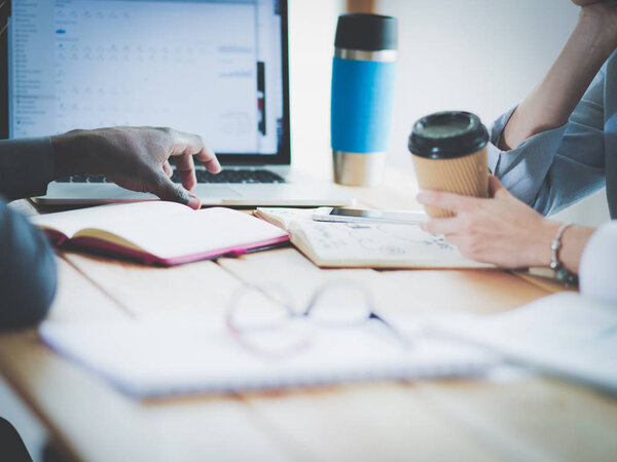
Width of the travel mug at (361, 95) please. Give it in inches.
Answer: approx. 2.9 inches
Tell me how long the laptop keyboard is, end to end. Give it in inches.
Answer: approx. 10.8 inches
Looking at this picture, how long is the travel mug at (361, 95)? Give it in inches.
Answer: approx. 8.2 inches
